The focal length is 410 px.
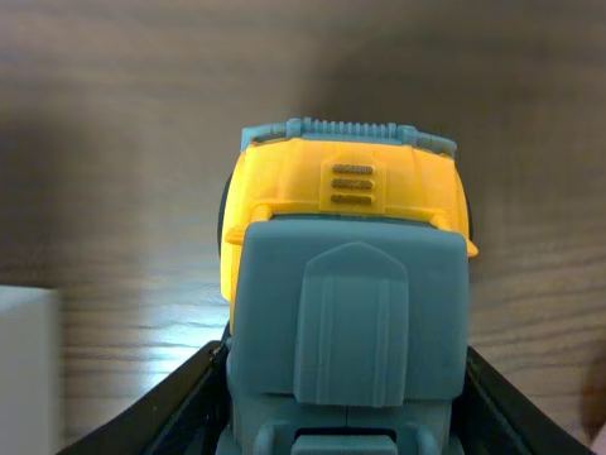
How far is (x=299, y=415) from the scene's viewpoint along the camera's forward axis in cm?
7.1

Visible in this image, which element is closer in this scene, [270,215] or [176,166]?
[270,215]

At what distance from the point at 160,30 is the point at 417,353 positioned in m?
0.151

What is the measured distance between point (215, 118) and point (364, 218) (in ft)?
0.328

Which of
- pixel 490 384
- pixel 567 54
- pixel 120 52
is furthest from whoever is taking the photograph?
pixel 120 52

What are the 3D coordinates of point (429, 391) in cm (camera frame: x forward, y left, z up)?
(7.0, -2.2, -2.9)

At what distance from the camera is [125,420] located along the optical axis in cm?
6.8

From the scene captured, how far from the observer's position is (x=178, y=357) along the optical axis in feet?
0.579

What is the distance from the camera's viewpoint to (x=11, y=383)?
0.525ft

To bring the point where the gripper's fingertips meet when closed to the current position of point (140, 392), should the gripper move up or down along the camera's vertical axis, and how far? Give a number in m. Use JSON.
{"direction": "down", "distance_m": 0.036}

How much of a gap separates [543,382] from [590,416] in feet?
0.078

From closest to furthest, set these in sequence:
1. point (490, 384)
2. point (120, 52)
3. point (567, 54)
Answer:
point (490, 384) < point (567, 54) < point (120, 52)

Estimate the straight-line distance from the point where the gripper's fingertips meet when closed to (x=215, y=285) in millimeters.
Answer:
87

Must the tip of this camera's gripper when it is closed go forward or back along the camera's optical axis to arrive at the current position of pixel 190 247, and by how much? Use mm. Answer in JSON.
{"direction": "forward", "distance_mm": 75}

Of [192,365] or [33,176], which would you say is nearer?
[192,365]

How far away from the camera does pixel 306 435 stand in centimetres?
7.1

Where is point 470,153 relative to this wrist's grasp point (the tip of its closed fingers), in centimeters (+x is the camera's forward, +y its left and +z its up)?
(5.4, -5.5, 6.2)

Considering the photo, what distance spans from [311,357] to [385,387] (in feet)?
0.045

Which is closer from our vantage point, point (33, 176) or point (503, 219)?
point (503, 219)

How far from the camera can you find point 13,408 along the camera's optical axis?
6.35 inches

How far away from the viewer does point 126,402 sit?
0.600 feet

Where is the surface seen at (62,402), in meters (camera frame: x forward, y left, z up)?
(0.186, 0.104, -0.076)

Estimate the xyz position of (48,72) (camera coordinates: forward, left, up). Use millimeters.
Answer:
(168, 100, 61)

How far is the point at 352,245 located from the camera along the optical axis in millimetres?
70

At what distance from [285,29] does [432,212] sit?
10.5 centimetres

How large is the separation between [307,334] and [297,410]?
0.014 metres

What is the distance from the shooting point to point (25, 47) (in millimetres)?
168
